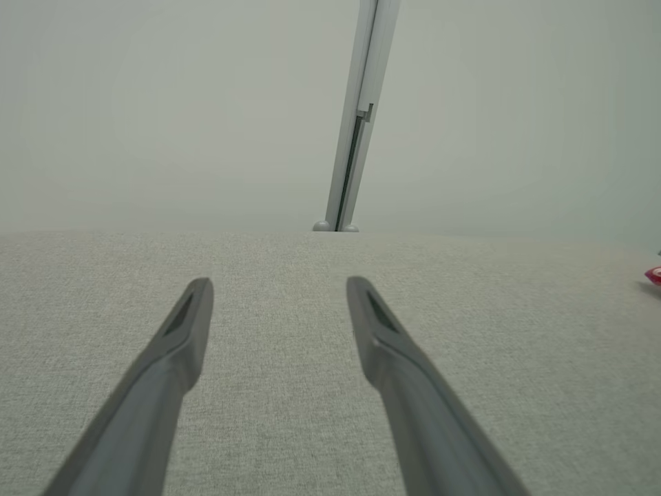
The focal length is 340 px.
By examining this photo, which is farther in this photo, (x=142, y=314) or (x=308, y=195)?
(x=308, y=195)

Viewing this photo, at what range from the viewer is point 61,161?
2.045 feet

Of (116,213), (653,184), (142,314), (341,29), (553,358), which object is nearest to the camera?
(142,314)

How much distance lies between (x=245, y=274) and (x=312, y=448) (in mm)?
189

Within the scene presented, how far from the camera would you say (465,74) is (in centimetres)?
70.8

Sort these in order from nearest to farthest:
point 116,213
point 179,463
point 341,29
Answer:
point 179,463 < point 341,29 < point 116,213

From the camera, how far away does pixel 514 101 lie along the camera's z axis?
0.76 meters

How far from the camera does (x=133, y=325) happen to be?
0.823 ft

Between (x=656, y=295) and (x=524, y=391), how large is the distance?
0.32 m

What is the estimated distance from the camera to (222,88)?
0.63 metres

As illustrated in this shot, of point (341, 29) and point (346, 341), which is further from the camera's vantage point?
point (341, 29)

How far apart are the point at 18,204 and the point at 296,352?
0.77 m

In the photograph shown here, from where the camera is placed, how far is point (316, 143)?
0.72 meters

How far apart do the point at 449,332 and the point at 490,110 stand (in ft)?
2.04

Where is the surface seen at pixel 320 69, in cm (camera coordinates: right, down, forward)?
(-1.9, -34.1, 65.4)

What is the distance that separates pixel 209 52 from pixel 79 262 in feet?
1.53

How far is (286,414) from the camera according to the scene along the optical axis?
20.8 cm

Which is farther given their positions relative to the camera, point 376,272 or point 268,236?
point 268,236

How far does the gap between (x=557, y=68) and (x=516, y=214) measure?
32.5 cm

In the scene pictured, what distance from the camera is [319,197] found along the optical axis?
783 mm

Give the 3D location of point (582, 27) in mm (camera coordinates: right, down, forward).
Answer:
(491, -430, 708)

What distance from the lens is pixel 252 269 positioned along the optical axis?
1.155ft

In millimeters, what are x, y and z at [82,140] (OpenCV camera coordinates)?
(-488, -216, 615)
